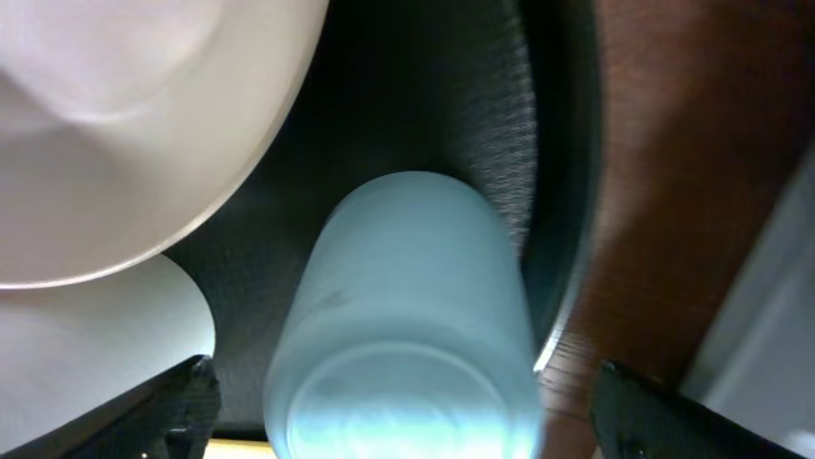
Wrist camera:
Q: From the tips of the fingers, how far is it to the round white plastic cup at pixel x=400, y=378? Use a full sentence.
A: Distance from the claw tips to the round white plastic cup at pixel x=400, y=378 is estimated at 2.2 cm.
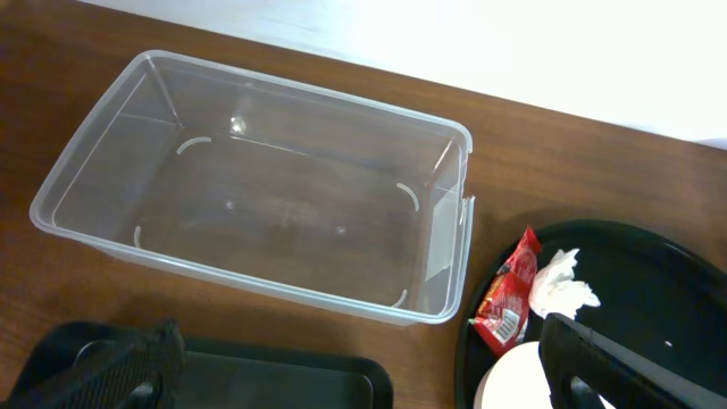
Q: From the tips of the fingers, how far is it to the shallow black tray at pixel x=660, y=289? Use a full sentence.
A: Distance from the claw tips to the shallow black tray at pixel x=660, y=289 is estimated at 45.0 cm.
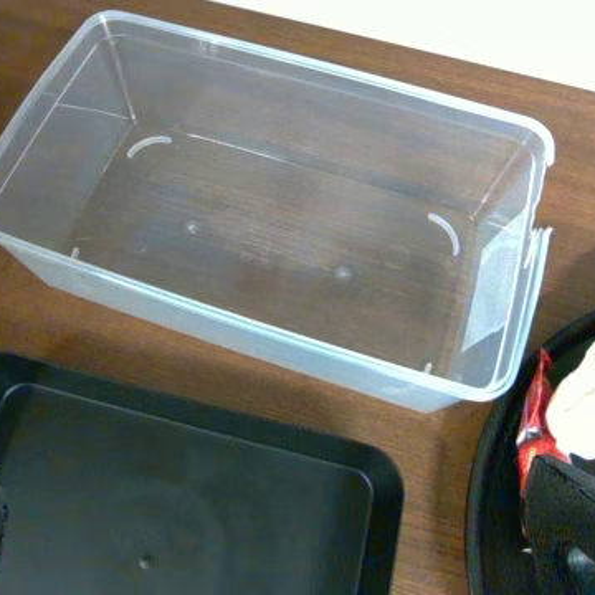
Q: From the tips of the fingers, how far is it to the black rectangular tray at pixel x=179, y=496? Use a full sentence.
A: Distance from the claw tips to the black rectangular tray at pixel x=179, y=496 is estimated at 25.7 cm.
